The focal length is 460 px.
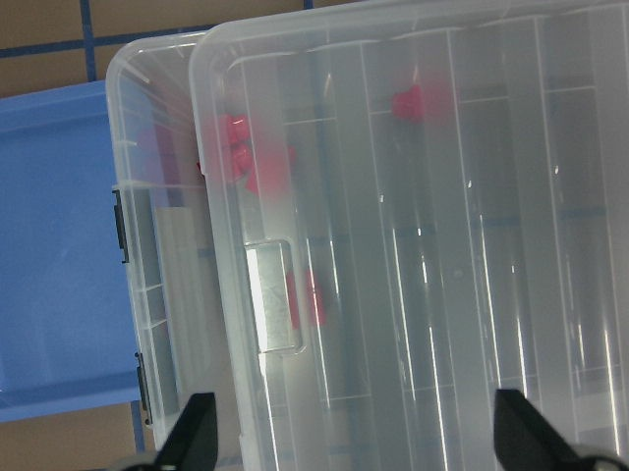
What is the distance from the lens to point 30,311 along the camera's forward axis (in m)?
0.493

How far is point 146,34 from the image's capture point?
18.81 inches

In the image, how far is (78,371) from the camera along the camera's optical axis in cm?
49.6

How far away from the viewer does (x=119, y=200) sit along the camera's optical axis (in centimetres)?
32.2

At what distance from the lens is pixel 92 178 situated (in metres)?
0.485

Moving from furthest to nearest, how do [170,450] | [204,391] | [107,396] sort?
[107,396], [204,391], [170,450]

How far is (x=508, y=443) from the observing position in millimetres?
133

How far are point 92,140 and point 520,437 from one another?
0.489 m

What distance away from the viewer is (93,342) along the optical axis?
494 mm

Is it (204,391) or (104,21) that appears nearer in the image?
(204,391)

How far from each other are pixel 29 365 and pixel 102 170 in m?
0.229

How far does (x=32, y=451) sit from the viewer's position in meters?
0.501

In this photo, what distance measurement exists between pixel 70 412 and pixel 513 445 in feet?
1.667

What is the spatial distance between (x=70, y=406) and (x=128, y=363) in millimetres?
69

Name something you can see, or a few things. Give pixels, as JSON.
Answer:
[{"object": "lid", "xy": [413, 295]}]

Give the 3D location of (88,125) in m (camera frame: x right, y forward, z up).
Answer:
(-0.241, 0.482, 0.119)

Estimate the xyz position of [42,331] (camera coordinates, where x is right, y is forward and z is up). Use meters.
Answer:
(-0.298, 0.494, -0.102)

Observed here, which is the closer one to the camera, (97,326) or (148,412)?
(148,412)
